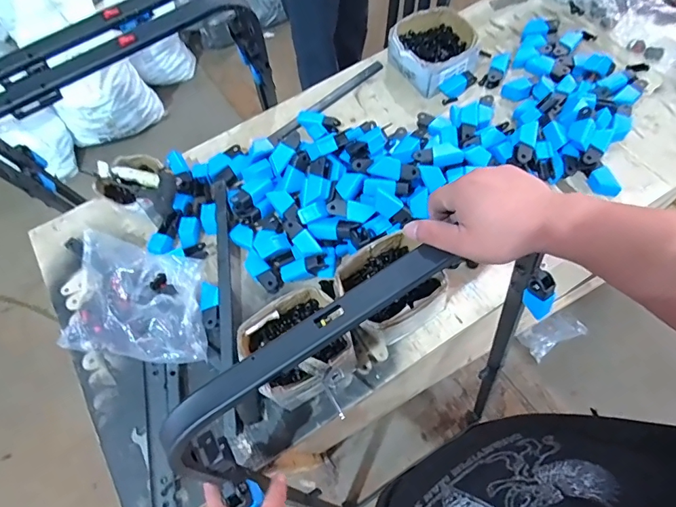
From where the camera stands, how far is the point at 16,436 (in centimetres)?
151.8

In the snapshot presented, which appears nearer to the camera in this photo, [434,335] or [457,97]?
[434,335]

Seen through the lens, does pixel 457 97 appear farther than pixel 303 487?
No

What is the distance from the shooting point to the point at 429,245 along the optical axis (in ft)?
1.387

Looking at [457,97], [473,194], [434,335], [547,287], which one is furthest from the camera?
[457,97]

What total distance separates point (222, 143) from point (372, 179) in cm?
37.6

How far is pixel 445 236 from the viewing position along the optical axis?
0.409 m

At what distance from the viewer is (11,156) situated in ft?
2.548

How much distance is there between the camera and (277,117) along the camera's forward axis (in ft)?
3.144

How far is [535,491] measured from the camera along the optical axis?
28.2 cm

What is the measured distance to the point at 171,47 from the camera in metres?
2.187

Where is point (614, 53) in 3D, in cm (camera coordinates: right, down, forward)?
(64.4, -46.5, 101.9)

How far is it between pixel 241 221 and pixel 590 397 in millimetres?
1197

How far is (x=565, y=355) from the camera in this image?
4.468 feet

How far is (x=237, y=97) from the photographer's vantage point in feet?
7.332

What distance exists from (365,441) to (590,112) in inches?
41.92

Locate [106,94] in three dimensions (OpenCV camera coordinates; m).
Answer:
(-0.986, -0.677, 1.861)

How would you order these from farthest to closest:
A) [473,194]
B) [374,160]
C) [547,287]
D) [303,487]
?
[303,487], [374,160], [547,287], [473,194]

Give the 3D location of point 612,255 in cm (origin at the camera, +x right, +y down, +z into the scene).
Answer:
(22.3, 0.2, 35.6)

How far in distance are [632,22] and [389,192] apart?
83.1 cm

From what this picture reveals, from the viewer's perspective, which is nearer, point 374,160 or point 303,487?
point 374,160

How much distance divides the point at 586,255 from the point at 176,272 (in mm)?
609

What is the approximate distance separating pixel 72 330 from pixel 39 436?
113.1cm
